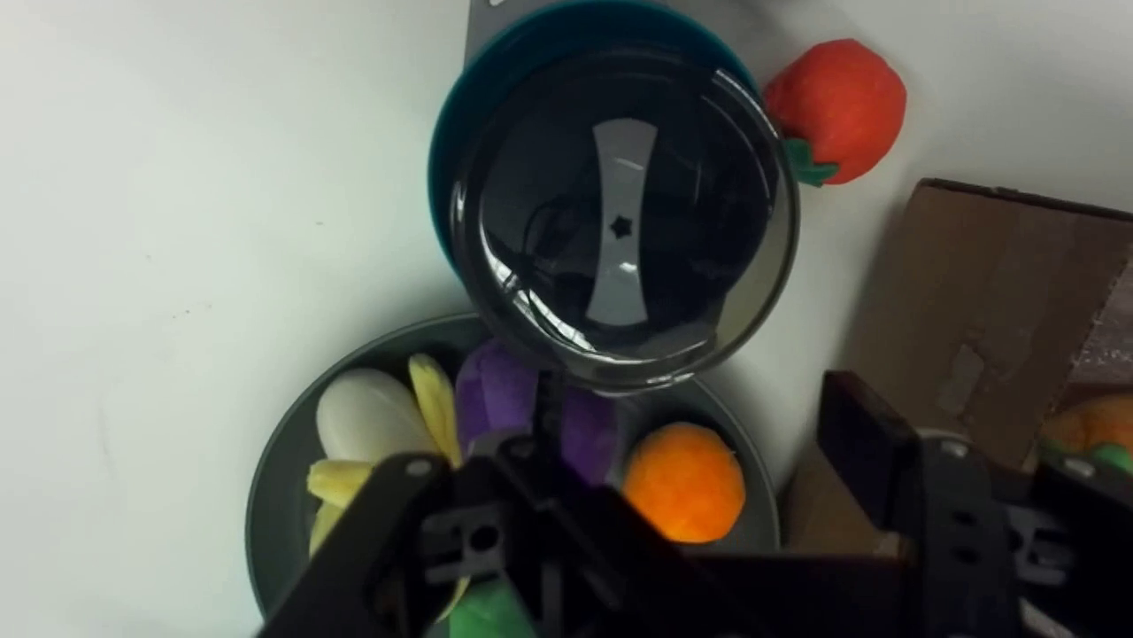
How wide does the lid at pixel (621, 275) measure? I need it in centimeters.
It's about 11.0 cm across.
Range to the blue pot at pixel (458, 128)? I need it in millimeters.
Its depth is about 205 mm.
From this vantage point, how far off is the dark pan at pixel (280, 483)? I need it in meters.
Estimated at 0.293 m.
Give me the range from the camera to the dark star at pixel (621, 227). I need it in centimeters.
The depth is 20.4 cm.
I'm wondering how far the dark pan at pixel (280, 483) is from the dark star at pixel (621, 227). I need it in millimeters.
Looks like 200 mm.
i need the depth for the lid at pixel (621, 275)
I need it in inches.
Roughly 8.2 in from the viewpoint.
